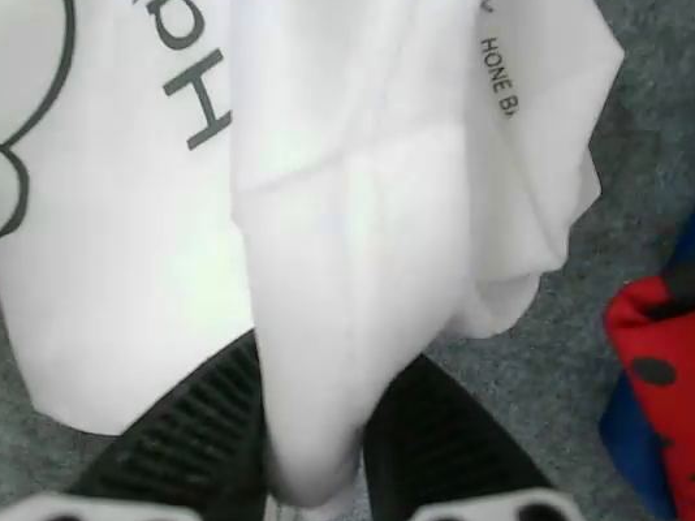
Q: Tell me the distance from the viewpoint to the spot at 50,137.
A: approx. 15 cm
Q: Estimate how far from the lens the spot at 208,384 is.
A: approx. 10 cm
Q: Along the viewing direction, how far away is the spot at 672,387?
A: approx. 15 cm
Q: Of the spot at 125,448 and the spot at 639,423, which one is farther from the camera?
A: the spot at 639,423
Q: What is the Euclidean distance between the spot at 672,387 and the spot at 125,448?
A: approx. 13 cm
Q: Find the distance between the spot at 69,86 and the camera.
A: approx. 15 cm
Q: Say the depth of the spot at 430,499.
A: approx. 8 cm
